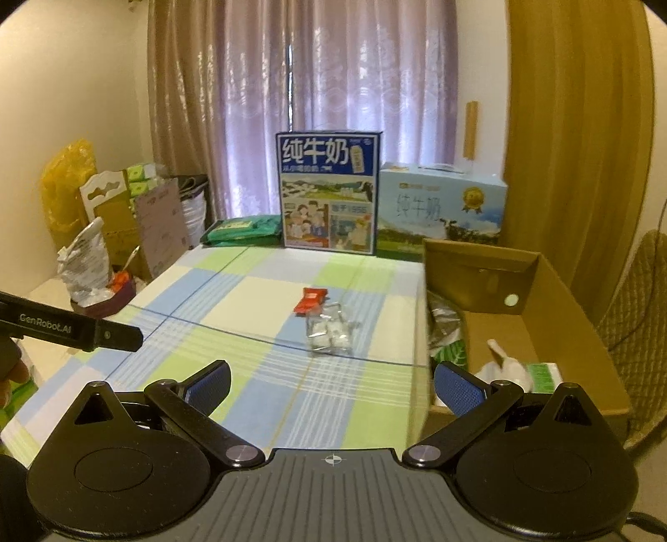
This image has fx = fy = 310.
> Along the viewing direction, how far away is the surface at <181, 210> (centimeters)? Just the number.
144.7
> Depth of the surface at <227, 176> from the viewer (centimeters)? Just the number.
165.0
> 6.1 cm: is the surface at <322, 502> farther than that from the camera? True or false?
False.
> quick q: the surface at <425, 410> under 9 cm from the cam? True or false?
False.
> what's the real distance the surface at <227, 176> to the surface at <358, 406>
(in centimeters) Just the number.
163.3
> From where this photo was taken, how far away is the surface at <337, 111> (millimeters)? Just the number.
1404
